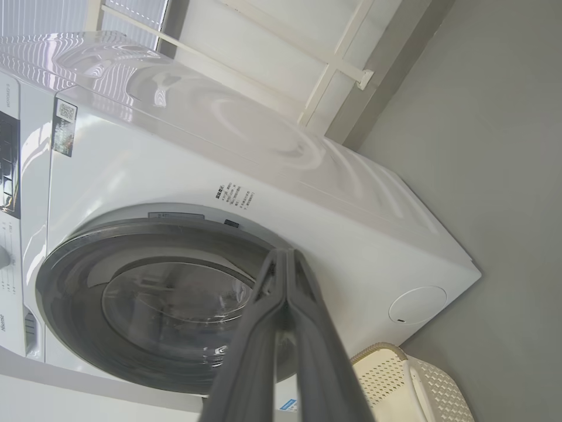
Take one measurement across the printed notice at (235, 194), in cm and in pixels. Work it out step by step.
True size ≈ 4.7 cm
Endpoints: (218, 189), (251, 200)
Size in the image = √((251 - 218)² + (200 - 189)²) = 35 px
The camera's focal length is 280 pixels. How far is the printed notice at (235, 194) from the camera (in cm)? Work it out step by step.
Depth = focal length × true size / size in the image = 280 × 4.7 / 35 = 37.6 cm
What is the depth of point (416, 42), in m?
0.897
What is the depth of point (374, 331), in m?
0.541
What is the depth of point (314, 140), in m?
0.648
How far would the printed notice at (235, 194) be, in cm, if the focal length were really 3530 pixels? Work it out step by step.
Depth = focal length × true size / size in the image = 3530 × 4.7 / 35 = 474.0 cm
